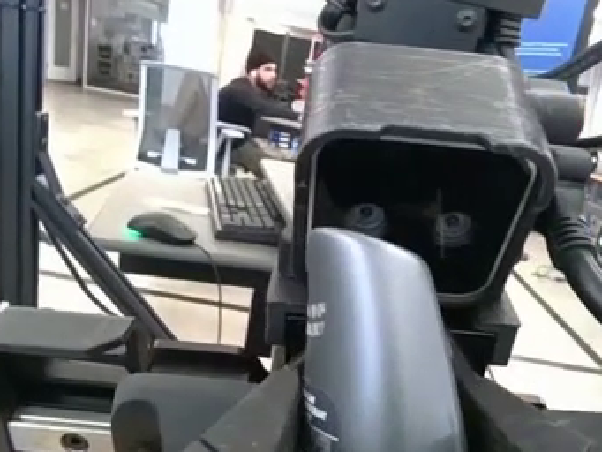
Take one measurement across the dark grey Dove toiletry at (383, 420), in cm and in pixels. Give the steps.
Physical size: about 2.3 cm
Endpoints: (302, 420), (461, 420)
Size in pixels = 461 - 302 = 159 px
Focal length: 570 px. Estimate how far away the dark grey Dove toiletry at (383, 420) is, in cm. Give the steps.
Depth = focal length * physical size / size in pixels = 570 * 2.3 / 159 = 8.2 cm
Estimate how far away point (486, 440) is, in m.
0.09
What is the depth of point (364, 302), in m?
0.09
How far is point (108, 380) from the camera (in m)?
0.12
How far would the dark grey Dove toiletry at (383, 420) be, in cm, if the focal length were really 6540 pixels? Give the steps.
Depth = focal length * physical size / size in pixels = 6540 * 2.3 / 159 = 94.6 cm
